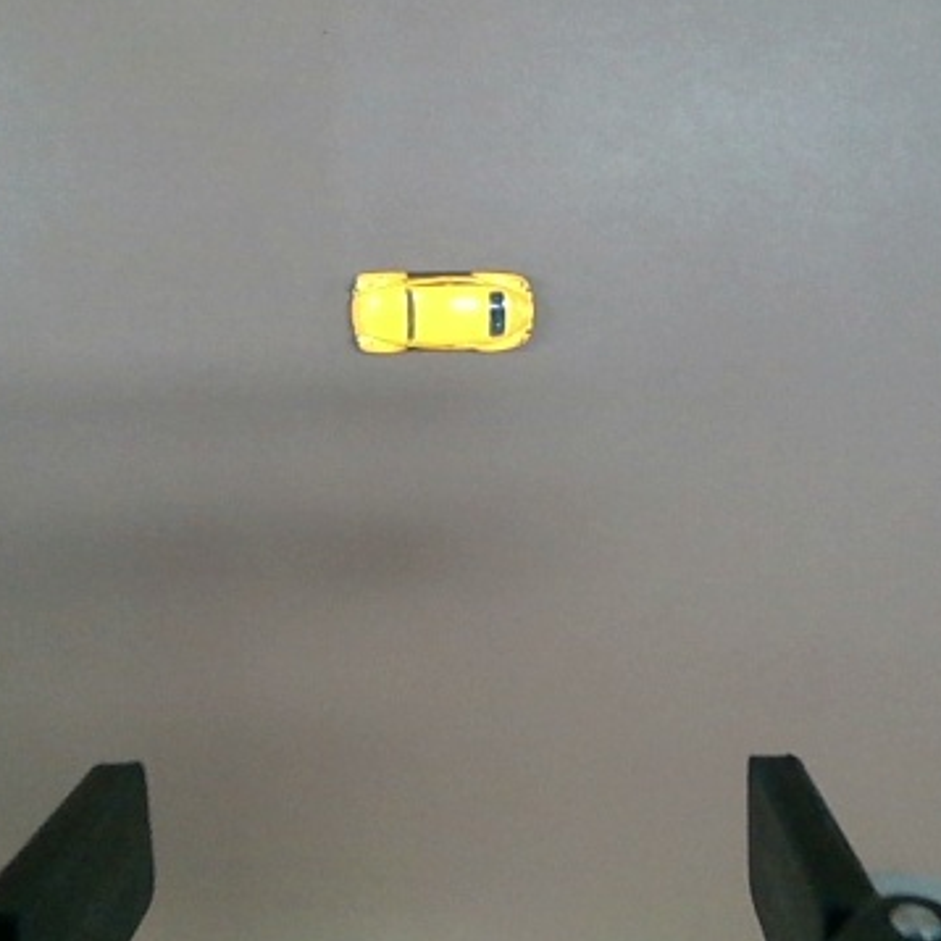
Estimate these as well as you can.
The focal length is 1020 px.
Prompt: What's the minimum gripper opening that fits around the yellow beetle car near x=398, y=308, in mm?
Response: Approx. 41 mm

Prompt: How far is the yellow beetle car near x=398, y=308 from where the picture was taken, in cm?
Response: Approx. 56.8 cm

